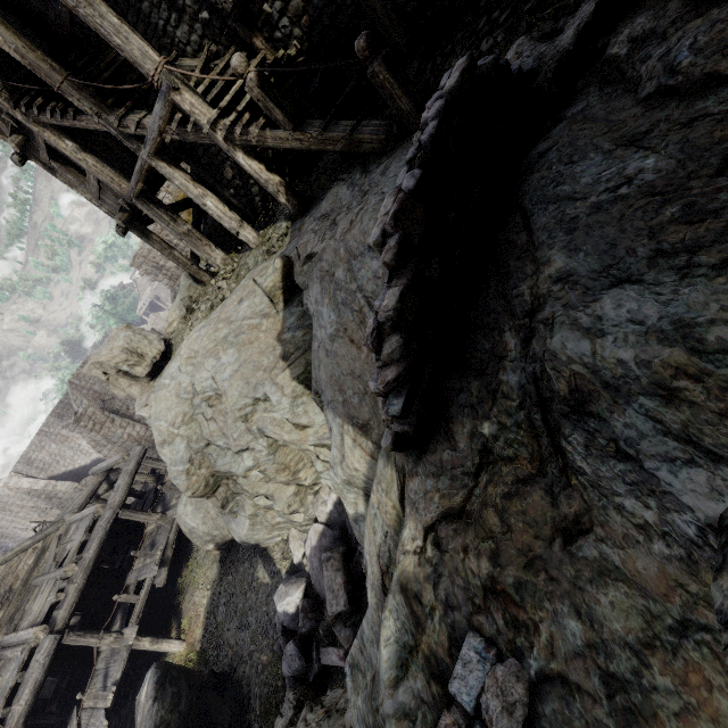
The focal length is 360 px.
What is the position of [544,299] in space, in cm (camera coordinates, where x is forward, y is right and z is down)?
(212, 105, -37)

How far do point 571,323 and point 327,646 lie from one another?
8.34 metres

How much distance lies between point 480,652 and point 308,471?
316 inches

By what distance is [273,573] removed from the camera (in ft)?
37.4

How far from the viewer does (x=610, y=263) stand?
6.18ft

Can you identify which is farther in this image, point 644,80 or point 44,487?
point 44,487

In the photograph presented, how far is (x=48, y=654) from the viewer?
11430mm

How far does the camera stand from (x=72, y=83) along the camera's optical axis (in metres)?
7.29

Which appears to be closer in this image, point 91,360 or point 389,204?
point 389,204

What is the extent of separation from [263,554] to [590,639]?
42.8ft

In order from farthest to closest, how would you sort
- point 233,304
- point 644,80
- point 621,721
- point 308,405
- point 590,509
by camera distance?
point 233,304 > point 308,405 > point 644,80 > point 590,509 > point 621,721

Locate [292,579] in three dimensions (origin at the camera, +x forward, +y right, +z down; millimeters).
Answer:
(9141, -1785, 5413)

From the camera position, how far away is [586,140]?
2.49 meters

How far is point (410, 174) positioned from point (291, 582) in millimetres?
9643

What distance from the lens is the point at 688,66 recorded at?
6.79ft

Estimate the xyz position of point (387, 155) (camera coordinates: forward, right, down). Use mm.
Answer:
(5711, 366, -3275)

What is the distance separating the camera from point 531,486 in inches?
64.7

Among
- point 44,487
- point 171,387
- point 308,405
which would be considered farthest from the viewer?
point 44,487

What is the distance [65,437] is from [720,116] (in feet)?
154

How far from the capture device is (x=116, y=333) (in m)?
12.3

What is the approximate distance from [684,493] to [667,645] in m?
0.48

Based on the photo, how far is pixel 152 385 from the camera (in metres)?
12.5

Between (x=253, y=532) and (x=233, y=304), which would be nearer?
(x=233, y=304)
